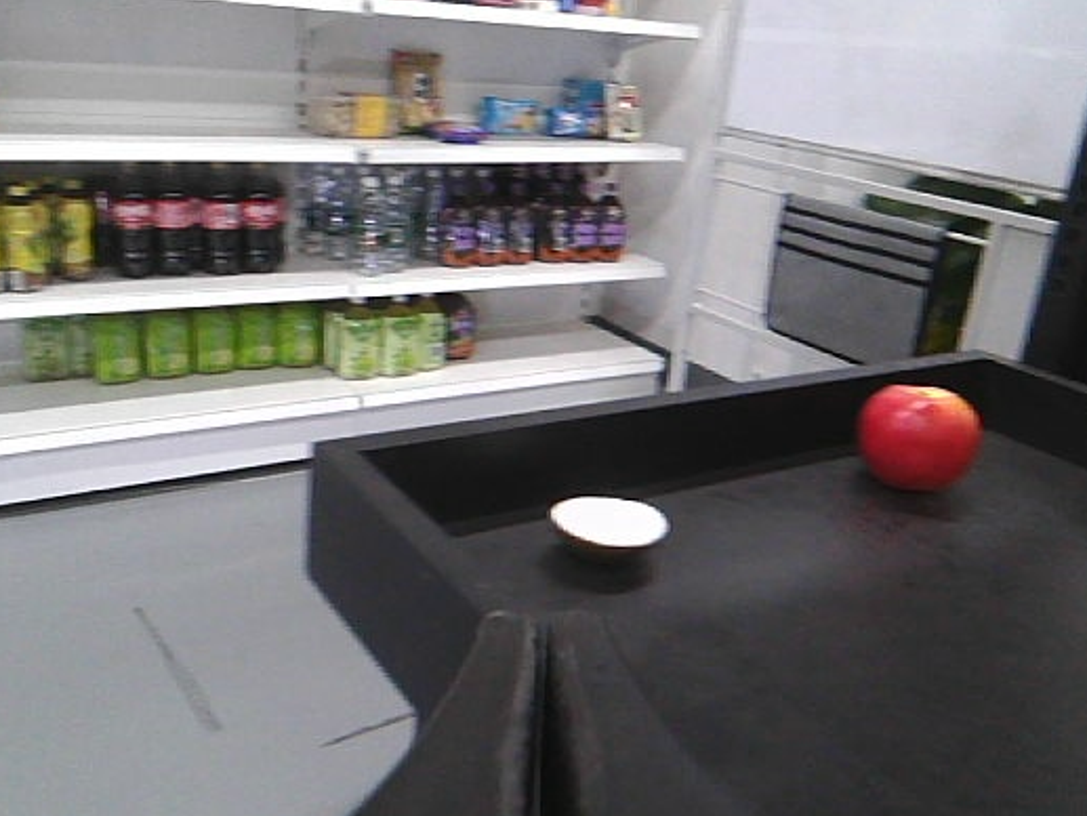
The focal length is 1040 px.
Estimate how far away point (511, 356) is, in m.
2.94
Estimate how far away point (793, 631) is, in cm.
66.9
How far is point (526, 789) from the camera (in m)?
0.08
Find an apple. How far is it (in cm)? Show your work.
Position in the image: (917, 432)
Opposite edges: (919, 385), (919, 491)
Span in the image = 491 - 385 = 106 px
Real span ≈ 9.0 cm
Depth = focal length * real span / span in the image = 1040 * 9.0 / 106 = 88.3 cm
